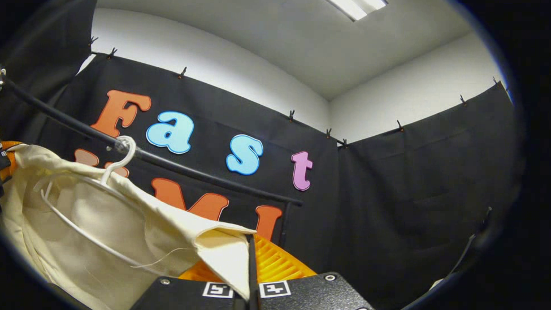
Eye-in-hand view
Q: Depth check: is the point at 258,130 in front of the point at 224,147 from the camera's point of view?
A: No.
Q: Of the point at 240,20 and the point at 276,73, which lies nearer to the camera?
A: The point at 240,20.
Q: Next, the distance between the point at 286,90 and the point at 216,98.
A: About 124.7 centimeters.
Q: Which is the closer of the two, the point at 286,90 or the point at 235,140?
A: The point at 235,140.
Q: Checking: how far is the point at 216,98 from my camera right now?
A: About 99.6 centimeters.
